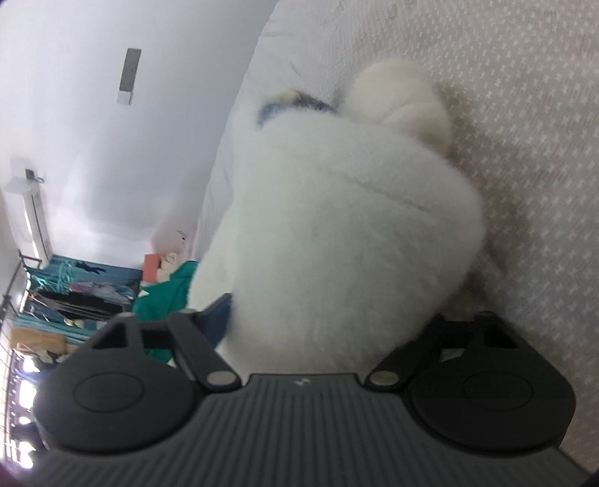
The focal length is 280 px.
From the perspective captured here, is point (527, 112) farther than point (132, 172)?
No

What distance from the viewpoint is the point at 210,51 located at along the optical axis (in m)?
1.243

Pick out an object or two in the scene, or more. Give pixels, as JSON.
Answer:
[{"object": "white garment", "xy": [344, 232]}]

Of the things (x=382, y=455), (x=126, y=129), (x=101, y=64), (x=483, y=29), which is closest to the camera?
(x=382, y=455)

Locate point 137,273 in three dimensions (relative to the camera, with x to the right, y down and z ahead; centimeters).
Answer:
(-145.7, 35.5, 209.9)

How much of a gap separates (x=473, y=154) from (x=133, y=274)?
8.323 feet

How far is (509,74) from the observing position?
89mm

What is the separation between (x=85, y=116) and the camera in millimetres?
1208

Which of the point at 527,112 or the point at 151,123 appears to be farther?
the point at 151,123

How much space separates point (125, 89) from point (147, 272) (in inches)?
51.07

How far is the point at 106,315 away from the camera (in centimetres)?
145.1

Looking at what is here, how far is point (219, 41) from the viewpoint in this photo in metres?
1.221

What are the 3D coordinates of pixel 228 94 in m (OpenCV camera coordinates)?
(-0.444, -0.813, 1.446)

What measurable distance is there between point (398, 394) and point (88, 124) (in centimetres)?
196.5

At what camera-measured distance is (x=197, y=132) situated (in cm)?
154.3

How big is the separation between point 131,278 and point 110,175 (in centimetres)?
95.1

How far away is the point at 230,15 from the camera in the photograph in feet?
3.709

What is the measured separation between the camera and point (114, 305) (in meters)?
1.503
